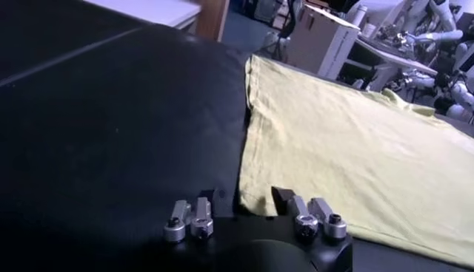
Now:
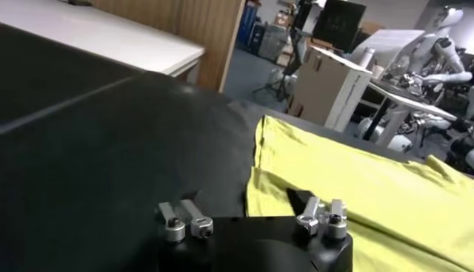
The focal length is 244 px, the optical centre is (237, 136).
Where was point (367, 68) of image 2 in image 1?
[359, 26]
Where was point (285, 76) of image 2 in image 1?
[280, 38]
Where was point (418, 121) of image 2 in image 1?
[406, 80]
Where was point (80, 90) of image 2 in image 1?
[105, 35]
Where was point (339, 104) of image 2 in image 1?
[328, 60]
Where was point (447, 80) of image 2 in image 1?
[438, 38]
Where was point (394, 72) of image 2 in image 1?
[388, 32]
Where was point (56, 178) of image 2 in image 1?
[110, 88]
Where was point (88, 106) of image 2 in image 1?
[115, 46]
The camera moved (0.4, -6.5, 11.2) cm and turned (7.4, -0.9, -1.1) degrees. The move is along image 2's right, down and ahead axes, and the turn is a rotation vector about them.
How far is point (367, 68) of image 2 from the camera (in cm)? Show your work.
Match in image 1: (359, 26)
Lens distortion: small
With the camera's turn undone = (359, 26) rotated by (-7.4, 0.9, 1.1) degrees = (360, 64)
Disparity in x = 360 - 367 = -7 px, too small to triangulate
Depth by eye ~ 176.2 cm
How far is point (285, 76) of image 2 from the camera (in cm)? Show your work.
Match in image 1: (280, 38)
Lens distortion: small
With the camera's turn undone = (280, 38) rotated by (-7.4, 0.9, 1.1) degrees = (284, 74)
Disparity in y = 74 - 76 = -2 px, too small to triangulate
Depth by eye ~ 368.5 cm
